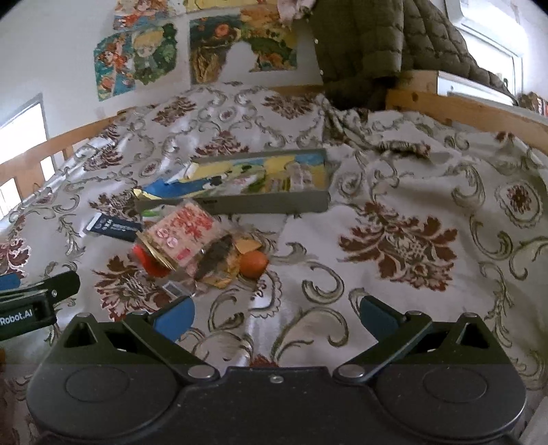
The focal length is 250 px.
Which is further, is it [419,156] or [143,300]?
[419,156]

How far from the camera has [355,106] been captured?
0.802m

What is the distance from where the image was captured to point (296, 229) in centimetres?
34.7

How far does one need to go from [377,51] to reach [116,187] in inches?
32.17

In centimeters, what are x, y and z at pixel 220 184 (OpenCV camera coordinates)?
(-12.1, -10.8, 52.4)

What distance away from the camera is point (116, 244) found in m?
0.340

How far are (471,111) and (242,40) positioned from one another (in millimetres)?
1077

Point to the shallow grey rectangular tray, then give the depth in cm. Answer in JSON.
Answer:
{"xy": [260, 205], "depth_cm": 38.9}

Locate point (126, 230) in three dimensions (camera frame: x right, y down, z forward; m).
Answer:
(-0.242, -0.008, 0.361)

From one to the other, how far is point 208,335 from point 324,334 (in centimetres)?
10.6

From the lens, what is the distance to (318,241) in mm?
323

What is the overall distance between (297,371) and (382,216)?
1.108 ft

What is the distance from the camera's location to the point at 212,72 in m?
1.040

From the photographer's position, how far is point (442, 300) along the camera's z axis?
0.693ft

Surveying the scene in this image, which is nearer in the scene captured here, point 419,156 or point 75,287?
point 75,287

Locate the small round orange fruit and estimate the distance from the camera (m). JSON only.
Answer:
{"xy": [253, 264], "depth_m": 0.291}

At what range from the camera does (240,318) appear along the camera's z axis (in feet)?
0.772

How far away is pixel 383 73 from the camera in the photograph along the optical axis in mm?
593

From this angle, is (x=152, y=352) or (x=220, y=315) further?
(x=220, y=315)
